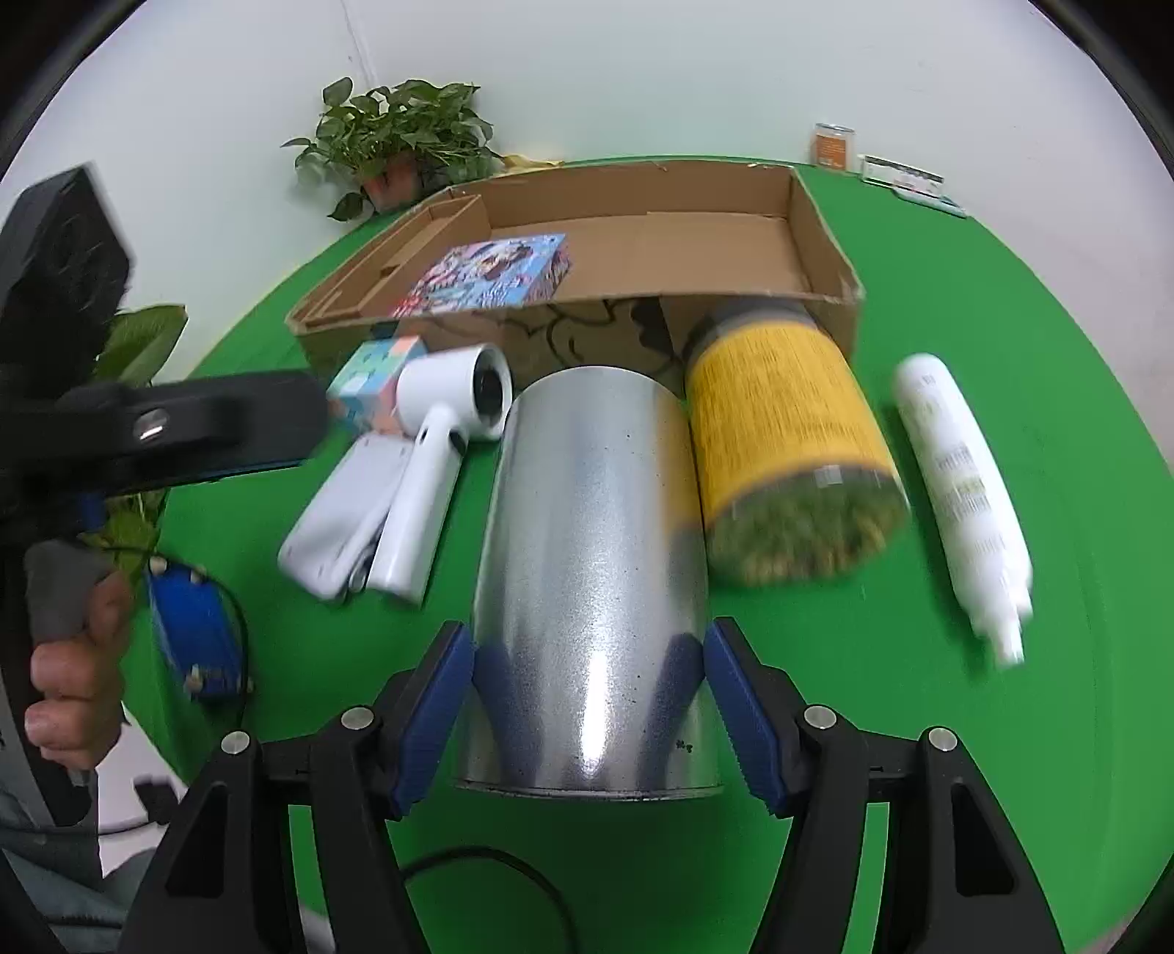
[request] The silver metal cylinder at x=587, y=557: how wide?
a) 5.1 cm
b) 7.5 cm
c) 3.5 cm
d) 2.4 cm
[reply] b
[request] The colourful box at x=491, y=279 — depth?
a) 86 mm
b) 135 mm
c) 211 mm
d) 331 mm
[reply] d
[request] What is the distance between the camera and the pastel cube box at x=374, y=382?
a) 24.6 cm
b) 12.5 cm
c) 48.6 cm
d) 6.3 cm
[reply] a
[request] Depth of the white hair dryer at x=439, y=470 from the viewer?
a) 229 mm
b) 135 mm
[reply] a
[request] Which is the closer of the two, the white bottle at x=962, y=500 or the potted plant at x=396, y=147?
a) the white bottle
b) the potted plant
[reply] a
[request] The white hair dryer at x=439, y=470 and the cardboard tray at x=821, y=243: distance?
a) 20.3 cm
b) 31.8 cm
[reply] b
